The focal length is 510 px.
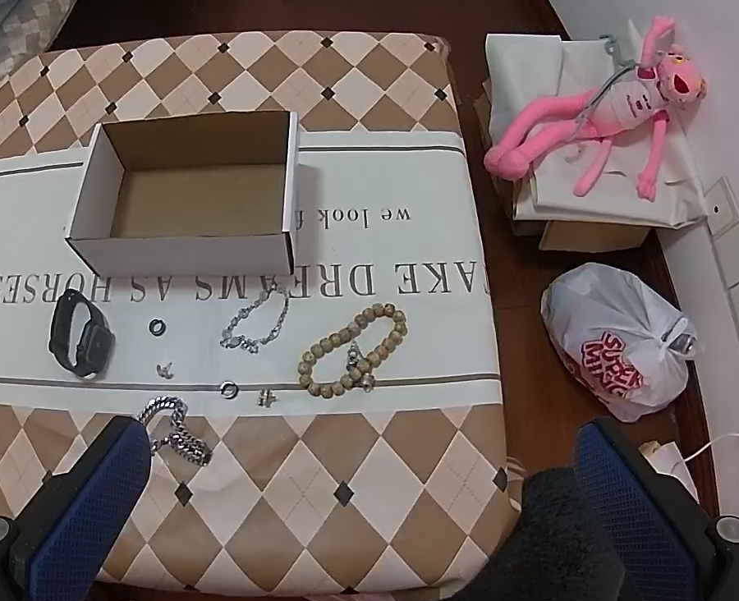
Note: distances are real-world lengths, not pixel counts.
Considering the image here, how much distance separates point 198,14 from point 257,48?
0.888m

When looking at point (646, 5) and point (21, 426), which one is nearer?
point (21, 426)

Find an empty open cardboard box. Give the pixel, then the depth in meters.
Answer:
(195, 194), 0.438 meters

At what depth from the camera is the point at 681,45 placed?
2.320 ft

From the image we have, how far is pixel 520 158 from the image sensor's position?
27.93 inches

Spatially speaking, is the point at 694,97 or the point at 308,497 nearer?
the point at 308,497

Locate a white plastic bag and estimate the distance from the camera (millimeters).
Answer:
(620,341), 717 millimeters

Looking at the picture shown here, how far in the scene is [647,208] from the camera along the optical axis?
0.778 m

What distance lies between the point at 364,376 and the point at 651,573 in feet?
1.042

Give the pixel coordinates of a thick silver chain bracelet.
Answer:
(176, 430)

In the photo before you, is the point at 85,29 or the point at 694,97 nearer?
the point at 694,97

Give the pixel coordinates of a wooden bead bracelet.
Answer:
(354, 350)

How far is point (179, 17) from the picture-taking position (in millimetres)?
1161

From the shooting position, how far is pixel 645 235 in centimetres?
84.6

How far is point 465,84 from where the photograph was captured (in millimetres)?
1131

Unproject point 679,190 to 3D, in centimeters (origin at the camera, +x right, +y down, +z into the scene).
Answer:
(55.9, -19.2, 77.4)

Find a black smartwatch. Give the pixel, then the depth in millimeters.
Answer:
[80, 343], 349 millimeters

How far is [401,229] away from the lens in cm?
44.2

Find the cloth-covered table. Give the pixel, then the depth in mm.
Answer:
(367, 481), 361 mm

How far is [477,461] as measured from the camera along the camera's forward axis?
1.217 feet

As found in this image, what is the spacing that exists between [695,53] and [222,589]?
1.005m

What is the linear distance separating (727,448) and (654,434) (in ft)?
0.513

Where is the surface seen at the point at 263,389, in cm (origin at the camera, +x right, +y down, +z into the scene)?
(-8.1, 6.9, 38.0)
